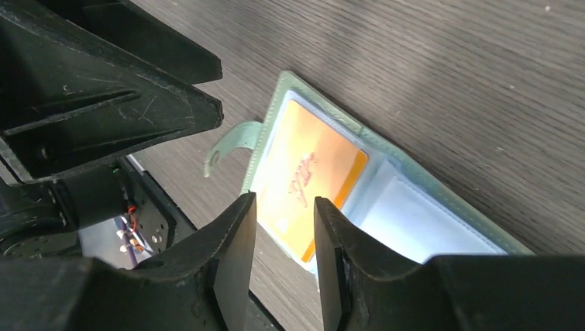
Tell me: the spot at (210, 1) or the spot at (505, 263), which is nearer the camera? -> spot at (505, 263)
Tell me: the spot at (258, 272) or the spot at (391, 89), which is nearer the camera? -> spot at (391, 89)
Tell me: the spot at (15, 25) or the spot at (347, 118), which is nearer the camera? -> spot at (15, 25)
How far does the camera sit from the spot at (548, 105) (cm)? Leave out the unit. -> 11.6
